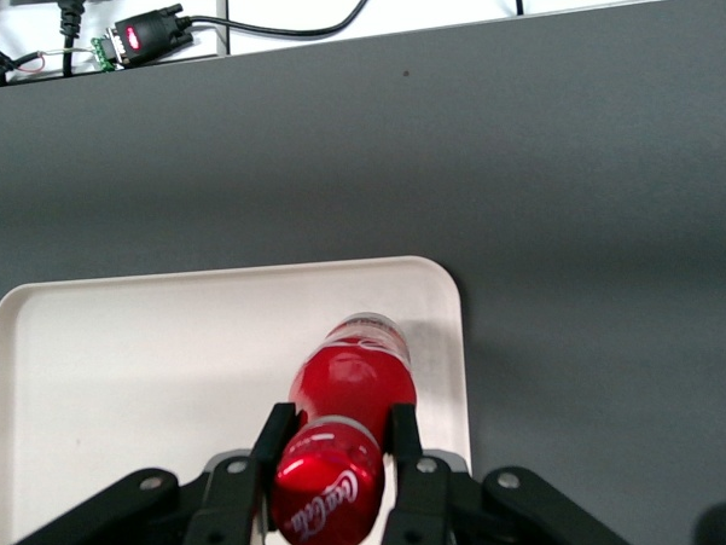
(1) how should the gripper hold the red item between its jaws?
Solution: Grip it firmly enough that it won't slip, but don't squeeze so hard that it dents.
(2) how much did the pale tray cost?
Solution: can't tell from the photo
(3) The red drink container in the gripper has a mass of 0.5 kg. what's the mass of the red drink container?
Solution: Its mass is 0.5 kg.
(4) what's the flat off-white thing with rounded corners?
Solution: a tray
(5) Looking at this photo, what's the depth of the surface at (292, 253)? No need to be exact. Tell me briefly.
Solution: I'd say 36cm.
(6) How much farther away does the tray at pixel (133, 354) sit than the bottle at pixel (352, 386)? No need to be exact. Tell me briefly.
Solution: That's about 22cm.
